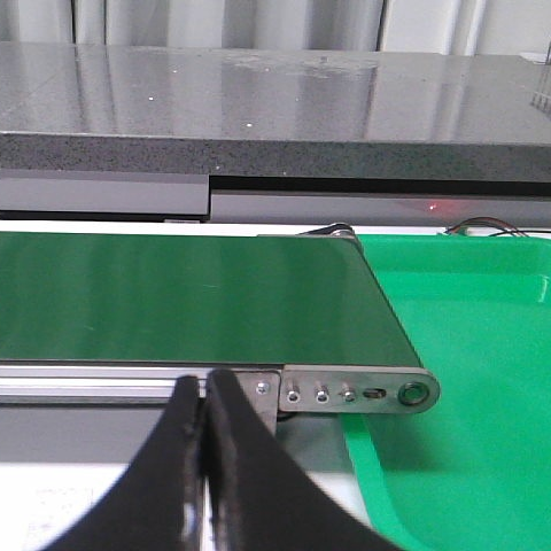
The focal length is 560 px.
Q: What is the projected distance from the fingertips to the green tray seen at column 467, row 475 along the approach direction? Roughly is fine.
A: 16 centimeters.
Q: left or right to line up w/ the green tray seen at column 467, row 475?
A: Right.
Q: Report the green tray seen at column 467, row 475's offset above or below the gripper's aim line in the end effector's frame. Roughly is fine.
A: 15 centimeters down.
